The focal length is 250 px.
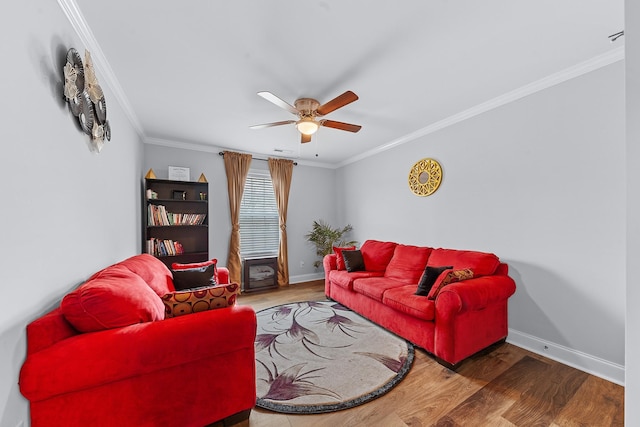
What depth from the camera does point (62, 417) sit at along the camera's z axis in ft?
3.92

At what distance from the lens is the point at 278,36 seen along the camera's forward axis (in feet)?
6.08

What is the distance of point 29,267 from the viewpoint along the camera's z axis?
120 cm

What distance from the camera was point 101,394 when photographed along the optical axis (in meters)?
1.25

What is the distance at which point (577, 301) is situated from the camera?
2.29m

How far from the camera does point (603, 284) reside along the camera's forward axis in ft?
7.04

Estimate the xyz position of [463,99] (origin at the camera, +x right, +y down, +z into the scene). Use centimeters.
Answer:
(164, -131, 286)

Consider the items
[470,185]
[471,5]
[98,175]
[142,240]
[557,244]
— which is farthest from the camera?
[142,240]

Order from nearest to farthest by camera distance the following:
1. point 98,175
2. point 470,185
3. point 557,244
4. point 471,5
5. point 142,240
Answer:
point 471,5, point 98,175, point 557,244, point 470,185, point 142,240

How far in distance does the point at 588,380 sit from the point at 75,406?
3522 mm

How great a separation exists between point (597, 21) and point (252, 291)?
5142 mm

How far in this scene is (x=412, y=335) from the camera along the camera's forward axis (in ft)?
8.41

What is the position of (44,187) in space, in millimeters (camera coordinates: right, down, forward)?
(-1446, -136, 1311)

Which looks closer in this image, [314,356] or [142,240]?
[314,356]

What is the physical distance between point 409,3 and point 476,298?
2.33 meters

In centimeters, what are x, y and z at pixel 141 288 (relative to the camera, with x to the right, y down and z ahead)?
(-118, 49, 164)

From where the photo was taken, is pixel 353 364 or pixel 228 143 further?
pixel 228 143

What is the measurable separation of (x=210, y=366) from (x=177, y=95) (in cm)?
266

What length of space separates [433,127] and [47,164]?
12.9ft

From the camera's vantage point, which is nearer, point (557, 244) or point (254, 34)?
point (254, 34)

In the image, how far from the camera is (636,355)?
2.42 ft

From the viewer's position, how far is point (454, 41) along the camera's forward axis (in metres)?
1.93

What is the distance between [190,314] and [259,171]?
12.4 feet
